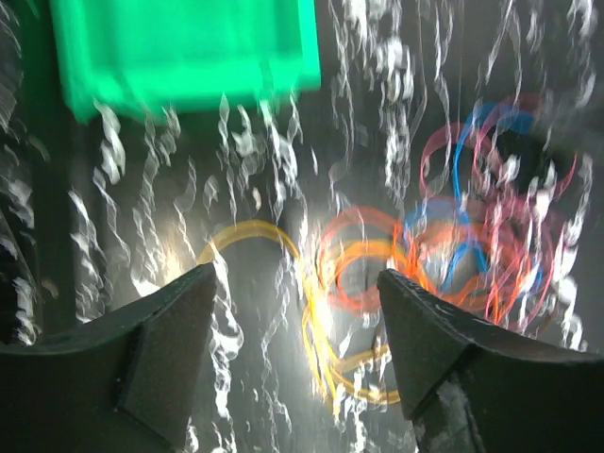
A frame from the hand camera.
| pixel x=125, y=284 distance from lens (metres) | 0.31 |
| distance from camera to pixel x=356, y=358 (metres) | 0.34 |
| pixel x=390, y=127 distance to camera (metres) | 0.32 |
